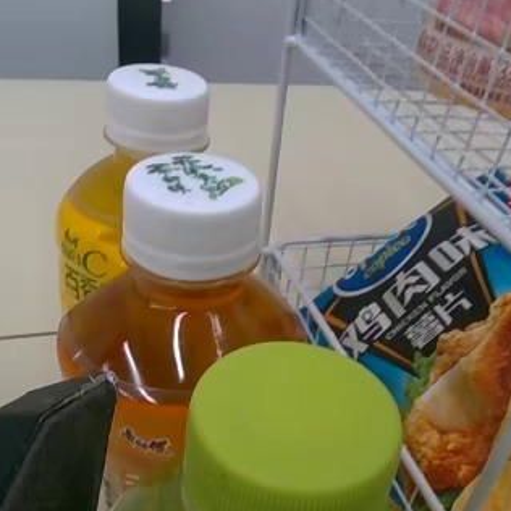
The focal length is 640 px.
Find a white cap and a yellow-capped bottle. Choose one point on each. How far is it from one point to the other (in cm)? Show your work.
White cap: pixel (193, 206), depth: about 12.6 cm
Yellow-capped bottle: pixel (157, 104), depth: about 17.0 cm
Offset across the image: about 4.0 cm
Depth offset = 17.0 - 12.6 = 4.4 cm
Distance = sqrt(offset across the image^2 + depth offset^2) = sqrt(4.0^2 + 4.4^2) = 5.9 cm
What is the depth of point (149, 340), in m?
0.144
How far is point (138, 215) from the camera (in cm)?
12.8
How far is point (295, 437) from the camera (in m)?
0.076
